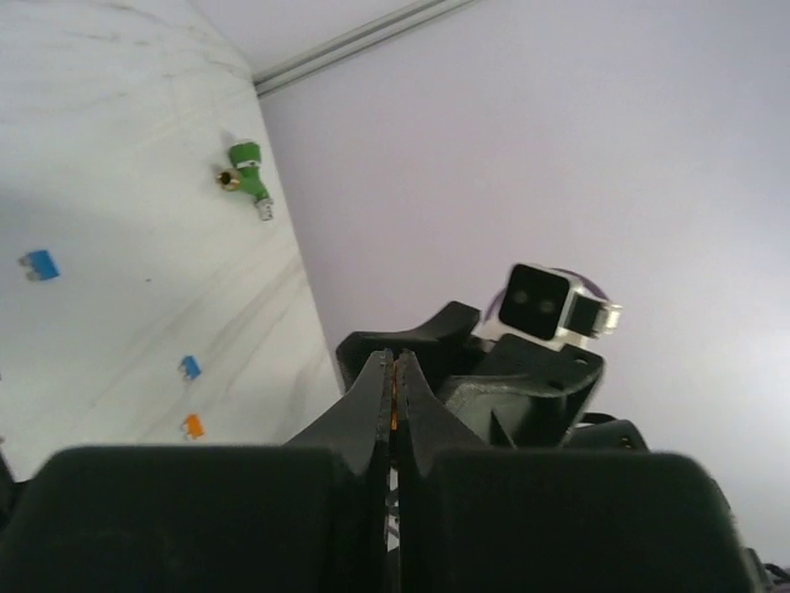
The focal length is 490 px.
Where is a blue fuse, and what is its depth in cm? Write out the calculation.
Position in the image: (40, 264)
Endpoints: (31, 252), (46, 280)
Size in the image = sqrt((46 - 31)**2 + (280 - 252)**2) = 32 px
Physical size ~ 2.0 cm
Depth = focal length * physical size / size in the image = 490 * 2.0 / 32 = 30.6 cm
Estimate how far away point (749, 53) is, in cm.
69.1
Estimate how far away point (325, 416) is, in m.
0.094
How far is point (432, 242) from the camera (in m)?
0.791
